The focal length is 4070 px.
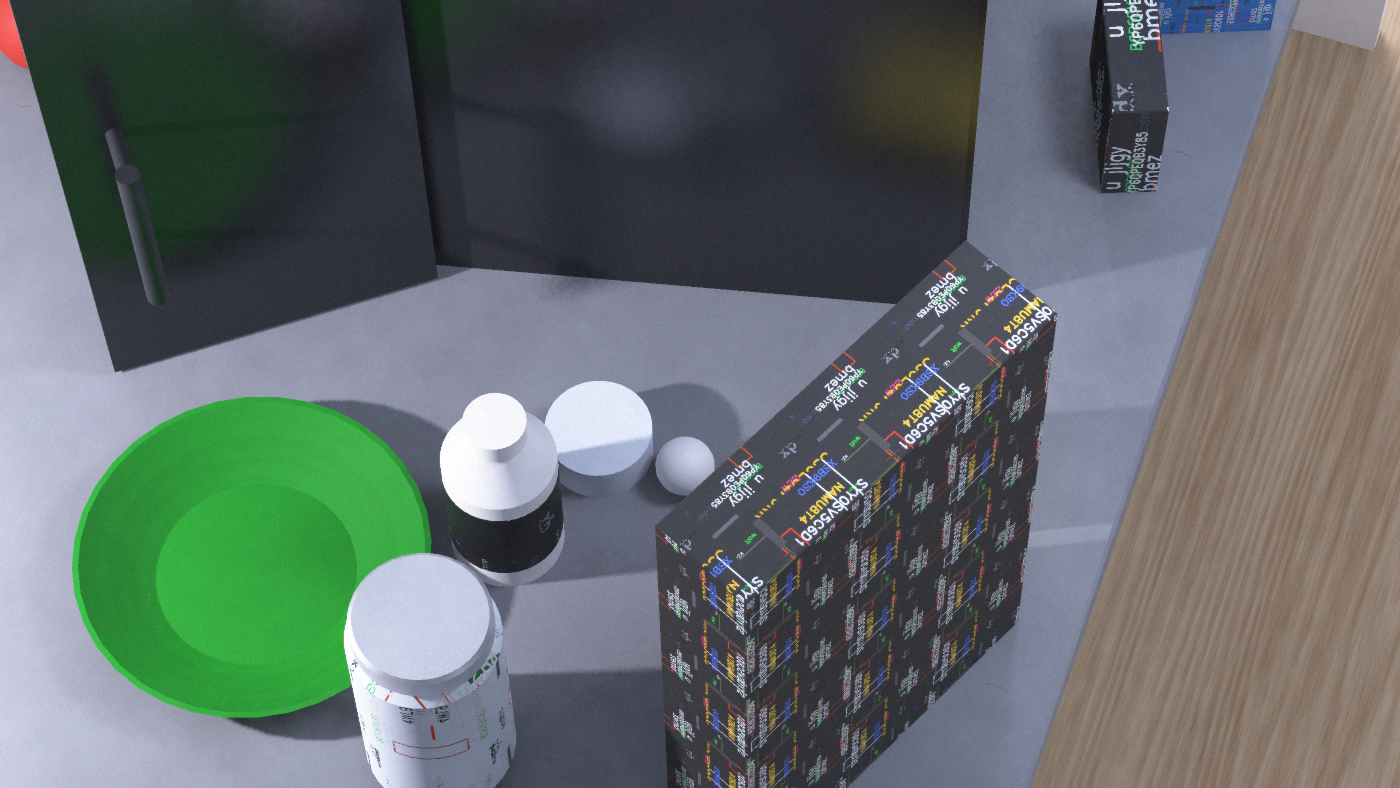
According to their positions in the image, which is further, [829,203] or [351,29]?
[829,203]

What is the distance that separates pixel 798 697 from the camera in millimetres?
1784

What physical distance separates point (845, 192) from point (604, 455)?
17.5cm

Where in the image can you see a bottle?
(502, 492)

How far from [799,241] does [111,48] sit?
0.382 m

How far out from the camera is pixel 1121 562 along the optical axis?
9.324ft

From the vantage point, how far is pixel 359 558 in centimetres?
199.2

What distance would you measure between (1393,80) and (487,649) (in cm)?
139.8

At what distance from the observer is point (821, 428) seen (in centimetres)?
168.7

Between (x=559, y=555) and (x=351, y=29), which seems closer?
(x=351, y=29)

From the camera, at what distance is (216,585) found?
198.7 cm

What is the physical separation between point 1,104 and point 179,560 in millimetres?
290

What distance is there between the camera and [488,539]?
1.946 m

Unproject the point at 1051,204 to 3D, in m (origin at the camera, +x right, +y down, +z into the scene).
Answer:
(0.180, -0.097, 2.091)

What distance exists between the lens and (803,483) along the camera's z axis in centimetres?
167.5

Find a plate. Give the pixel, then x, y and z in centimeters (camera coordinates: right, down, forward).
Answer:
(241,552), at (-22.5, 7.8, 199.5)

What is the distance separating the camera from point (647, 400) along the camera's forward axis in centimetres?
203.8

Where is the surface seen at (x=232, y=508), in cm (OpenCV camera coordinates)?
(-23.0, 5.6, 200.7)

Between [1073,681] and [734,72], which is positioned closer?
[734,72]
